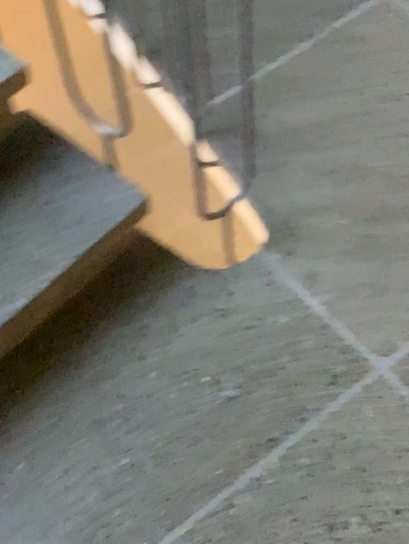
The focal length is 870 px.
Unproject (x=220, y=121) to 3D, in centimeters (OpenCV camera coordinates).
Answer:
(3, -33, 188)

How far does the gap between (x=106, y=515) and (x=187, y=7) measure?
1.11 metres

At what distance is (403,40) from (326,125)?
1.01ft

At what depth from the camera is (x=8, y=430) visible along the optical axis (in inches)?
58.4

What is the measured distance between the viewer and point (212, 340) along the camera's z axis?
1551 millimetres

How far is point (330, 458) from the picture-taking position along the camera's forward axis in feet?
4.67

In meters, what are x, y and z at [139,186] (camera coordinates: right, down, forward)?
(-0.12, -0.16, 1.61)

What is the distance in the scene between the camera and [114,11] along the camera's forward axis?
73.1 inches

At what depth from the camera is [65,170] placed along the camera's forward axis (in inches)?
63.8

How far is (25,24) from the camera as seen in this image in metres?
2.10

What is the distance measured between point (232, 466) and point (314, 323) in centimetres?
30

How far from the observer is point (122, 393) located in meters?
1.51

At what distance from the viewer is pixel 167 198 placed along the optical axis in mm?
1601

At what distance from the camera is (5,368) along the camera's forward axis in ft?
5.05

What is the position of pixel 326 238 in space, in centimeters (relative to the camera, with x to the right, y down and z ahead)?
(23, -6, 166)
